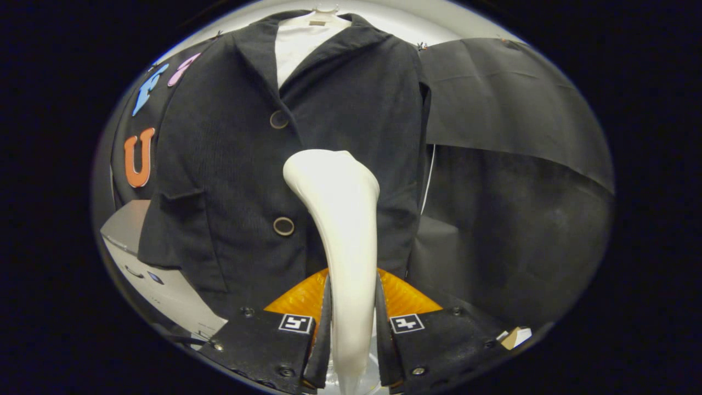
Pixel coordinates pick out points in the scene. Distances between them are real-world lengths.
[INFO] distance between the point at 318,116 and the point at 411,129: 11.4 cm
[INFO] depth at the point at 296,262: 18.0 cm
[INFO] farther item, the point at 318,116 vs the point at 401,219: The point at 401,219
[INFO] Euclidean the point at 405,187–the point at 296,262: 16.5 cm
